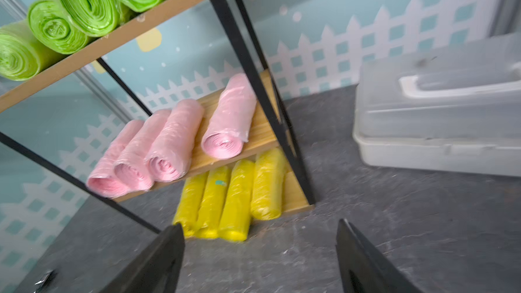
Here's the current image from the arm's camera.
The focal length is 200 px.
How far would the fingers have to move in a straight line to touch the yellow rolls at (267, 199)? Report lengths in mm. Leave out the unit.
261
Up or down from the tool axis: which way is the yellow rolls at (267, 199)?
down
